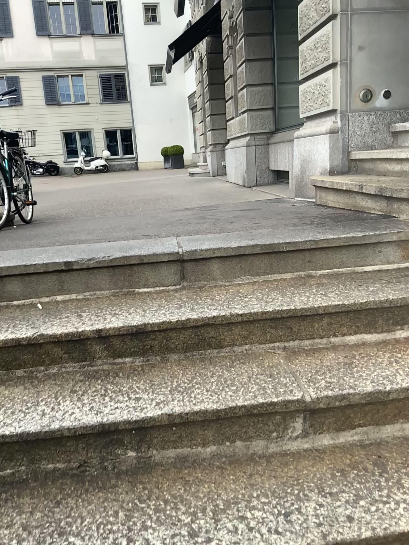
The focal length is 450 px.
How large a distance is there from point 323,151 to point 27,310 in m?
2.67

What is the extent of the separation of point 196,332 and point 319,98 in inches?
105

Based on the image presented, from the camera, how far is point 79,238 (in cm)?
234

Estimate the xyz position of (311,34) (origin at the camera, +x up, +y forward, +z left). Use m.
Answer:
(1.85, 3.60, -0.85)

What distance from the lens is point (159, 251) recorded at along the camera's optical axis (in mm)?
1911

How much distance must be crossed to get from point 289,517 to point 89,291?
1112mm

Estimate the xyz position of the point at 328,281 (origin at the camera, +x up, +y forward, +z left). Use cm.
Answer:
(-6, 191, -52)

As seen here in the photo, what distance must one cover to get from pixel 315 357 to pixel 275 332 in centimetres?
17

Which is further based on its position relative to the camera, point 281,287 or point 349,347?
point 281,287

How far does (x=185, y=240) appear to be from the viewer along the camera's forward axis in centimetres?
204

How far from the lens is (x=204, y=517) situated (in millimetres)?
1166

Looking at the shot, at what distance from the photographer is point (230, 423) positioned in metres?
1.39

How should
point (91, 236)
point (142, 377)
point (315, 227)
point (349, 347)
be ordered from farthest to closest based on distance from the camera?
point (91, 236) → point (315, 227) → point (349, 347) → point (142, 377)

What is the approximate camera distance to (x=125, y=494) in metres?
1.26

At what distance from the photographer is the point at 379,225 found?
6.80ft

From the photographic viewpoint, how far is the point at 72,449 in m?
1.35

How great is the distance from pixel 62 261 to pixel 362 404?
1.26 m

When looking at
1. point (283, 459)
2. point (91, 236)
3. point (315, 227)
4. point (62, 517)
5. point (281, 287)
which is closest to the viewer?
point (62, 517)

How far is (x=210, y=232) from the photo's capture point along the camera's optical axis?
2.21 metres

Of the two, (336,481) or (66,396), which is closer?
(336,481)

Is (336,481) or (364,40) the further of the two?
(364,40)

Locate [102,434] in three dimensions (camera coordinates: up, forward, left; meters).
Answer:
(-0.51, 1.37, 0.31)

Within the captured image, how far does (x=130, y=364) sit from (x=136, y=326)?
0.14 meters
